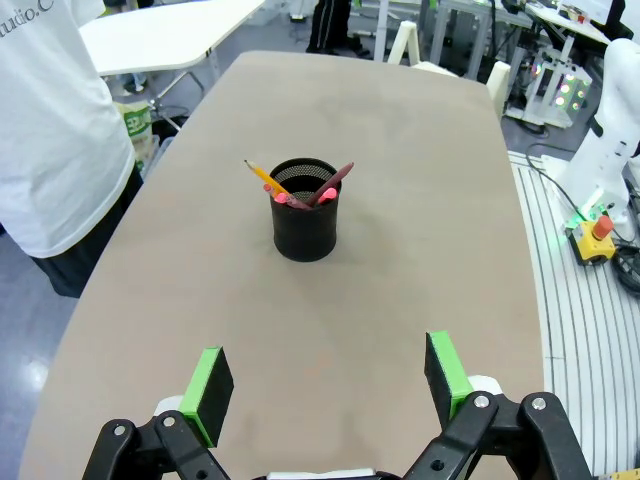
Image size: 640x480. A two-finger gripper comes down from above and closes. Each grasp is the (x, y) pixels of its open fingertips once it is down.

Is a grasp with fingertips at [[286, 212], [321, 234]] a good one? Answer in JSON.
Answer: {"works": false, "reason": "finger_hits_object"}

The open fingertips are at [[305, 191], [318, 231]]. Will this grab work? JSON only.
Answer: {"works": true}

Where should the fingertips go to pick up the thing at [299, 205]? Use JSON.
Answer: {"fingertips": [[305, 193], [345, 225]]}

